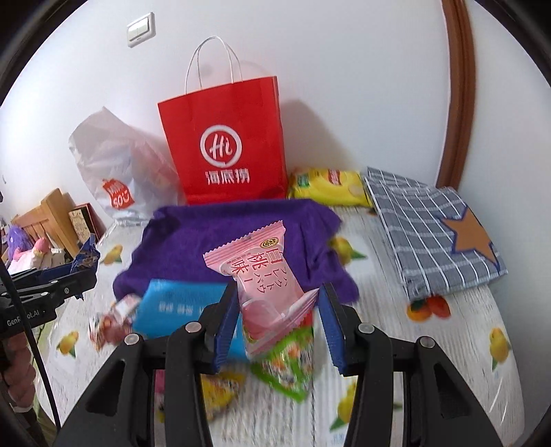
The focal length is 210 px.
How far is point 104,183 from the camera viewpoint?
0.373 m

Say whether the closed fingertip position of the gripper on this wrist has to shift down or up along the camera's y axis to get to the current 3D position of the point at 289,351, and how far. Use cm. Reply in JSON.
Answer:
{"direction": "down", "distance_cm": 8.2}

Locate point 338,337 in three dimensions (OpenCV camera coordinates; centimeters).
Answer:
(2.2, 3.9, 7.2)

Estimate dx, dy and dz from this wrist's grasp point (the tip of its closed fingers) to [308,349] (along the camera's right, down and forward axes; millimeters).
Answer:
(29, 85, 70)

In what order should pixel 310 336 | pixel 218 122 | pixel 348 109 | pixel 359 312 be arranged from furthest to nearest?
pixel 348 109 → pixel 218 122 → pixel 359 312 → pixel 310 336

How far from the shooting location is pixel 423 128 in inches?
16.23

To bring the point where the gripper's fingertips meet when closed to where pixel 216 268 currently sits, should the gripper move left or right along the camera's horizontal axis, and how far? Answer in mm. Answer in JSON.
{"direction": "left", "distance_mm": 39}

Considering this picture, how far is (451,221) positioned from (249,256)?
0.457 m

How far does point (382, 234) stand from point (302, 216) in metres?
0.160

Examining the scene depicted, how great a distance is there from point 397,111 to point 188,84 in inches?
20.13

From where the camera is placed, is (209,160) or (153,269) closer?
(153,269)

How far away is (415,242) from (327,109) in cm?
34.5

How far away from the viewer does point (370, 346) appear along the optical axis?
0.202 ft

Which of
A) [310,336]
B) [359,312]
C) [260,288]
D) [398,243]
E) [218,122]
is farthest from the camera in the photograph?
[218,122]

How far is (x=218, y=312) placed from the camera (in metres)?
0.083

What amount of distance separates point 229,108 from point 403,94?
1.350ft

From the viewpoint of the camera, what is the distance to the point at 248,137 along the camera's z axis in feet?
1.140

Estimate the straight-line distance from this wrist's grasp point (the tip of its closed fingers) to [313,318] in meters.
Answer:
0.161

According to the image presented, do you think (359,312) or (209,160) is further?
(209,160)

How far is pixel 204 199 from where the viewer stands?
0.446 m

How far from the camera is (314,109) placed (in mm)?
424

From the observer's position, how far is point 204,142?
360 millimetres

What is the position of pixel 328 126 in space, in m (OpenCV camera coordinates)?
(0.115, -0.256, 0.446)

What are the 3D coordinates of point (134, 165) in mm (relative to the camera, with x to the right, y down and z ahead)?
(-311, -146, 358)

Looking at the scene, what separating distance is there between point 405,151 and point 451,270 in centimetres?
35.1

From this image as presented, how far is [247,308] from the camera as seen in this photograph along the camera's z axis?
0.362ft

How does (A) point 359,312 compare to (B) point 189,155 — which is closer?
(A) point 359,312
